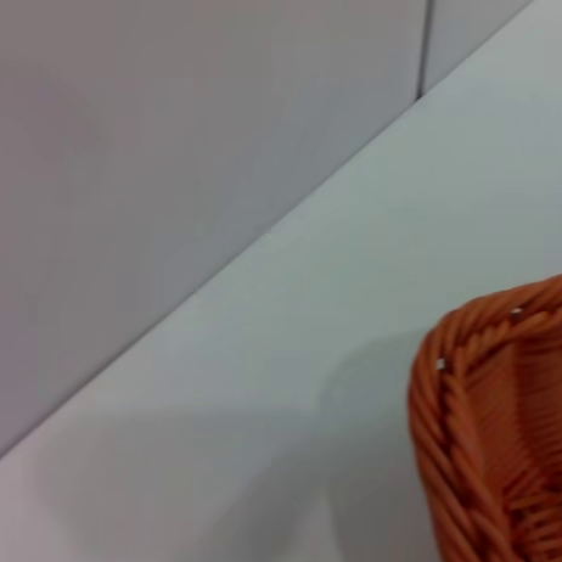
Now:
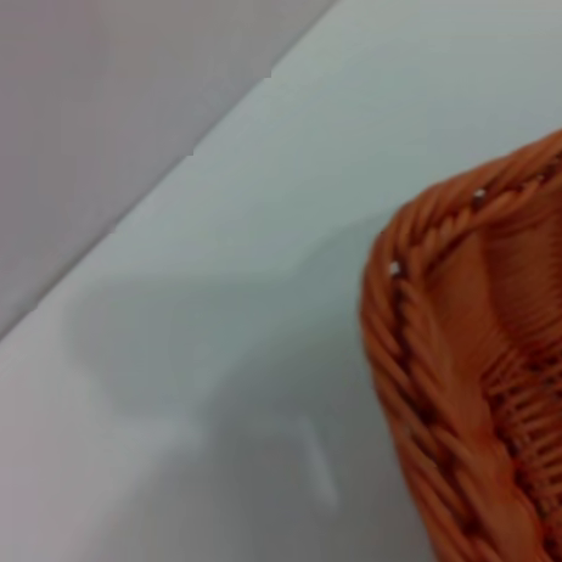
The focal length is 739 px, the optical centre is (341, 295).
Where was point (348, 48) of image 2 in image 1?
[369, 190]
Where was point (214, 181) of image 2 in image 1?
[239, 300]
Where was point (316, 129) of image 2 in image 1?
[336, 259]
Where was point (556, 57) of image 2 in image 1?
[556, 212]
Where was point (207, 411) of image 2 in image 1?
[213, 520]
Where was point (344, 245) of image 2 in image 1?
[357, 366]
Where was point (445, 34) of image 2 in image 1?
[457, 185]
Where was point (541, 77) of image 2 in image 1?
[543, 228]
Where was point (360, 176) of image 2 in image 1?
[375, 304]
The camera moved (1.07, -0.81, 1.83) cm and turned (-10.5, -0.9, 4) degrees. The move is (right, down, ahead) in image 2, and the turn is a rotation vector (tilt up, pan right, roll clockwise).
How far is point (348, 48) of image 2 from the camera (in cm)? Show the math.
Same point in image 1: (369, 190)
Lens distortion: small
Without the rotation = (369, 190) rotated by (10.5, 0.9, -4) degrees = (370, 44)
Shift in x = 370 - 348 = 22 px
Pixels from centre = 370 - 341 = 29 px
Depth = (focal length * move right - pixels from centre * move ahead) / shift = (739 * 1.07 - 29 * 1.83) / 22 = (790.73 - 53.07) / 22 = 737.66 / 22 = 33.5 cm
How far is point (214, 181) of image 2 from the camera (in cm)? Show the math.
Same point in image 1: (239, 300)
Lens distortion: small
Without the rotation = (239, 300) rotated by (10.5, 0.9, -4) degrees = (245, 170)
Shift in x = 245 - 214 = 31 px
Pixels from centre = 245 - 341 = -96 px
Depth = (focal length * move right - pixels from centre * move ahead) / shift = (739 * 1.07 - (-96) * 1.83) / 31 = (790.73 - (-175.68)) / 31 = 966.41 / 31 = 31.2 cm
